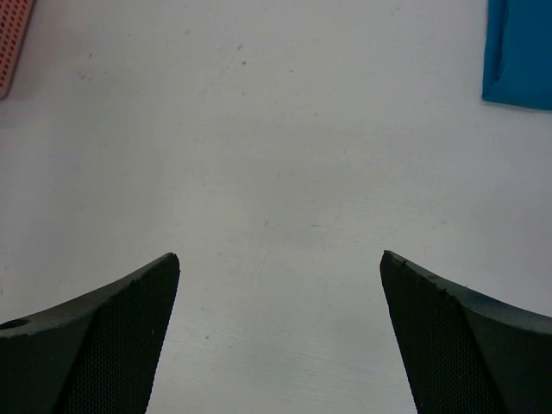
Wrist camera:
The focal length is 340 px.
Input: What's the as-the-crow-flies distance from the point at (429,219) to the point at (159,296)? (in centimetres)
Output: approx. 35.3 cm
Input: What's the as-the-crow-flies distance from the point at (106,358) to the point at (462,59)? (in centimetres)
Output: approx. 49.5 cm
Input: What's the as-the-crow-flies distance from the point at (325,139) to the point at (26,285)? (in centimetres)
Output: approx. 47.0 cm
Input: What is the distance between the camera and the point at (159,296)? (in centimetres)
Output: approx. 12.7 cm
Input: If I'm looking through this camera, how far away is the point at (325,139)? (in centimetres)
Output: approx. 44.0 cm
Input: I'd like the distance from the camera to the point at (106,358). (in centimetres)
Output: approx. 8.9 cm
